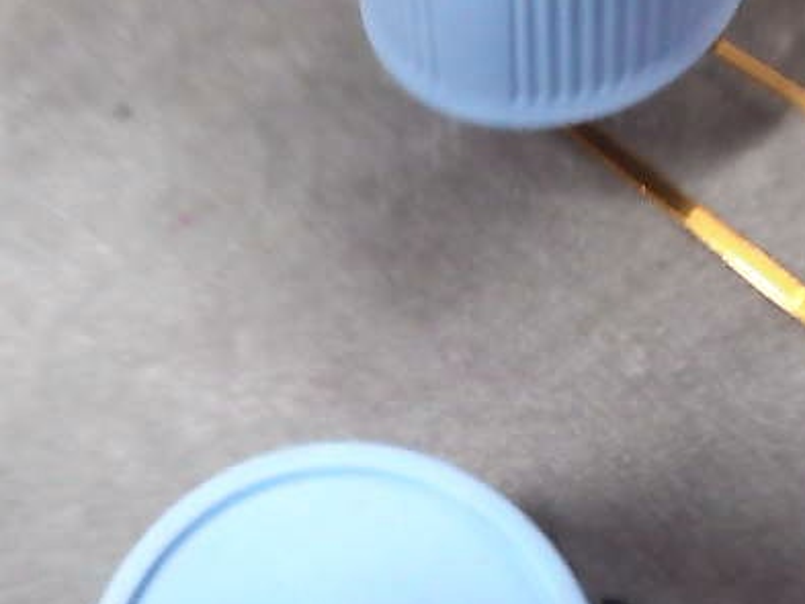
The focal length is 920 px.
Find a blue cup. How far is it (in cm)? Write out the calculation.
Position in the image: (509, 27)
Edge pixels: (365, 27), (724, 27)
Size in pixels = 724 - 365 = 359 px
Real size ≈ 6.9 cm
Distance = focal length · real size / size in pixels = 920 · 6.9 / 359 = 17.7 cm
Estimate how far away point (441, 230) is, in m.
0.24
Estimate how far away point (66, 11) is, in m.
0.29
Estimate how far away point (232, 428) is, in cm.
23.8
